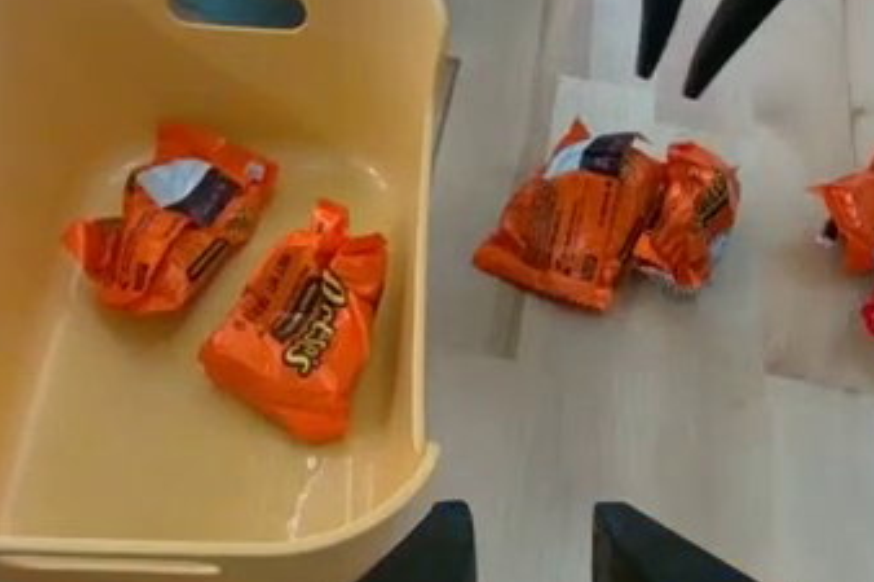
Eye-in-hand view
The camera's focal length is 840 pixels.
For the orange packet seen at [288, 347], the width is 4 cm.
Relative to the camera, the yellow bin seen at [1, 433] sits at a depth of 25 cm.
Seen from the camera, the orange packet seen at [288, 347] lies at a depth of 26 cm.
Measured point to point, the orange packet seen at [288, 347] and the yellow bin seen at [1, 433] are 9 cm apart.
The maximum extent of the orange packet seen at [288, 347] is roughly 7 cm.
